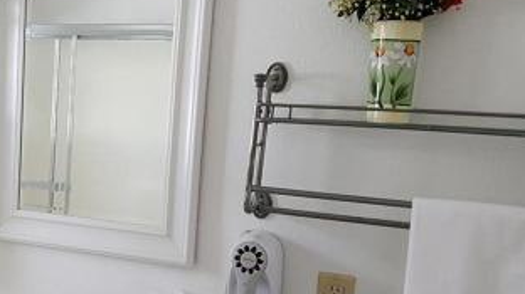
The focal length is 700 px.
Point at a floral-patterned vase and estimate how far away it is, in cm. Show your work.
Location: (392, 69)
Opposite edges: (386, 121), (399, 21)
Apparent span = √((399 - 386)² + (121 - 21)²) = 101 px
Real span ≈ 17.7 cm
Distance from the camera = focal length · real span / apparent span = 700 · 17.7 / 101 = 122.7 cm
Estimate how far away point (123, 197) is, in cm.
151.2
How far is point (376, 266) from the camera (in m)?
1.340
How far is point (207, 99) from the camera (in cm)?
143.2
